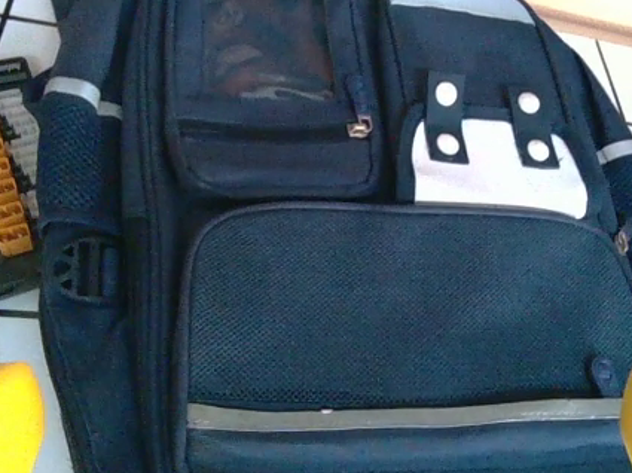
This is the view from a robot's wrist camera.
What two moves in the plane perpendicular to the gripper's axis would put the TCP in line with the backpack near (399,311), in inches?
Shift 1.4 in right and 4.4 in down.
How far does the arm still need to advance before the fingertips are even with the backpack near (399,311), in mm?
Around 157 mm forward.
